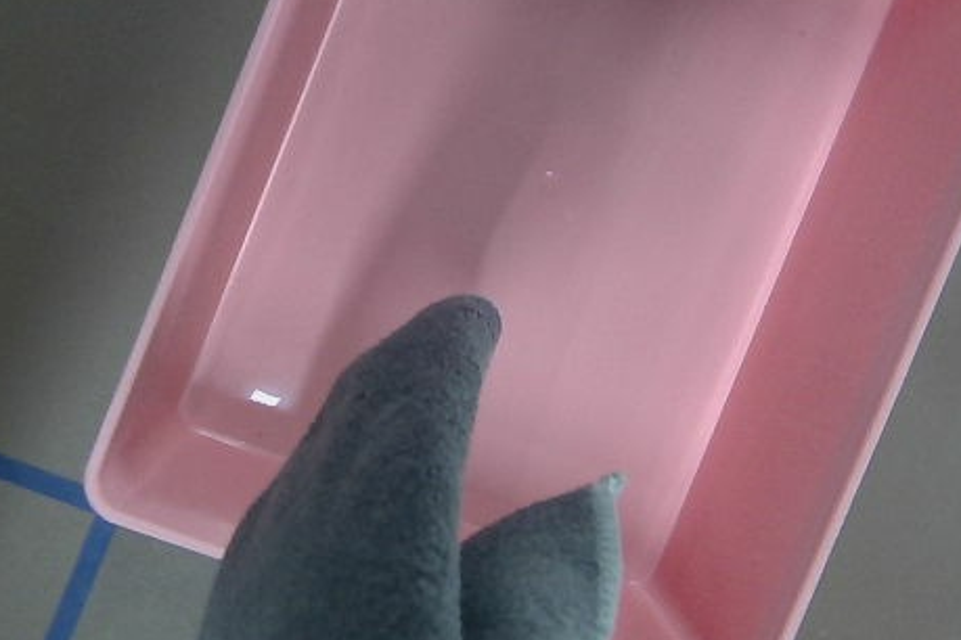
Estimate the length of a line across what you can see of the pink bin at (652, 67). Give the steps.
True size ≈ 24.4 cm
Edge pixels: (256, 42), (929, 308)
Apparent size = √((929 - 256)² + (308 - 42)²) = 724 px
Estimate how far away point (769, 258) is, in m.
0.430
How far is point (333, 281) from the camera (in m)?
0.411
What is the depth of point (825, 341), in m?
0.380
